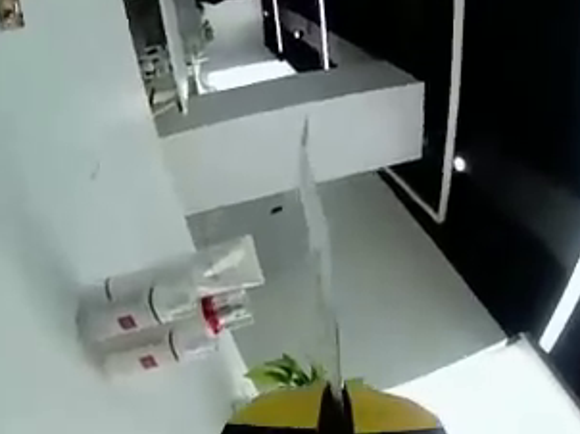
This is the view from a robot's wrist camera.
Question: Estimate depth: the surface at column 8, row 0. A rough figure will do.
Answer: about 0.3 meters

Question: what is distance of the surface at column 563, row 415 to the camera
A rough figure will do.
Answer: about 2.1 meters

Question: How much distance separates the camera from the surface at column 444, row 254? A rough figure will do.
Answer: about 3.3 meters

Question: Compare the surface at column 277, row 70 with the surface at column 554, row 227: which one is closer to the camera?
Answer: the surface at column 554, row 227

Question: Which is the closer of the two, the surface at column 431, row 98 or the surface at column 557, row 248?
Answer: the surface at column 557, row 248

